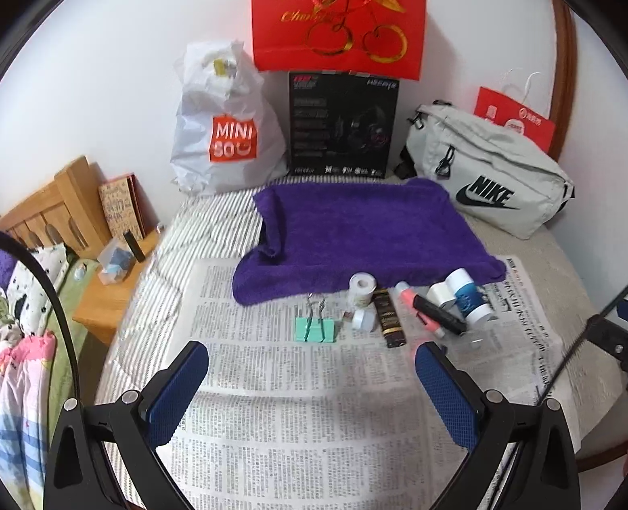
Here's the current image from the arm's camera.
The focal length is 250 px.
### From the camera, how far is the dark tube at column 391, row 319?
Estimated at 0.265 m.

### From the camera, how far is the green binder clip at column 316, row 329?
Estimated at 0.254 m.

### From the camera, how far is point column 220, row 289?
Estimated at 0.302 m.

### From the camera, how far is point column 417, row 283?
Estimated at 0.307 m.

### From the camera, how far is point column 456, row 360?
Estimated at 0.228 m.

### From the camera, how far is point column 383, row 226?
Estimated at 0.394 m.

